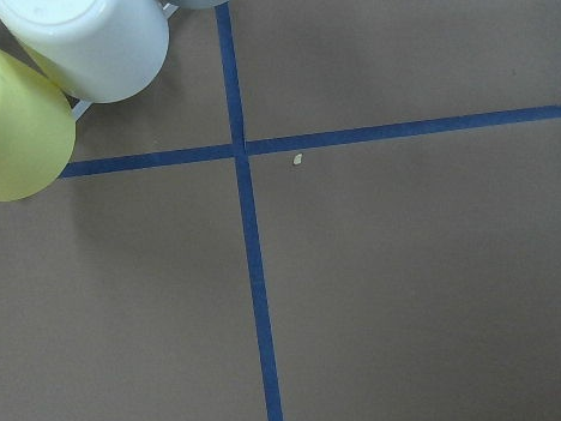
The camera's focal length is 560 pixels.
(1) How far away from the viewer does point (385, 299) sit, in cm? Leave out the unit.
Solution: 38.3
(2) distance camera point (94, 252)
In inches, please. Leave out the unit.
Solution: 14.7
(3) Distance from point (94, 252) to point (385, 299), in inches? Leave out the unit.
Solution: 7.9
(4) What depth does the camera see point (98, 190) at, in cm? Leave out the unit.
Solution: 37.7
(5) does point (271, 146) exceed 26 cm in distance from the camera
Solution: yes
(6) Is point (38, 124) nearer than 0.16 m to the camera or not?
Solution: no
